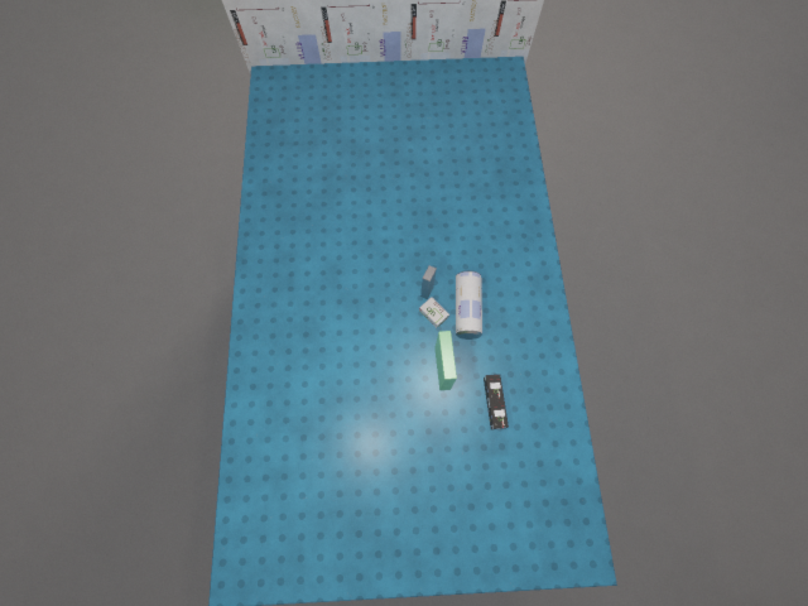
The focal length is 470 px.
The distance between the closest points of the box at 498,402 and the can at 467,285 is 7.8 centimetres.
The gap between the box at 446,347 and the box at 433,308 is 4.1 centimetres.
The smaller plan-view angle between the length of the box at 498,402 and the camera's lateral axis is 85 degrees.
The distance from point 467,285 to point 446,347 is 16.9 centimetres.
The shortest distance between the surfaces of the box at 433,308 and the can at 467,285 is 1.2 centimetres.
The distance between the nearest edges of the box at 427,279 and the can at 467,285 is 4.5 centimetres.
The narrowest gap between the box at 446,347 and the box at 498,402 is 6.8 centimetres.
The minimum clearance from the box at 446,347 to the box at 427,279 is 10.6 centimetres.
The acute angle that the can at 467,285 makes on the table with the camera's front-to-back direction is 2 degrees.
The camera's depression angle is 70 degrees.
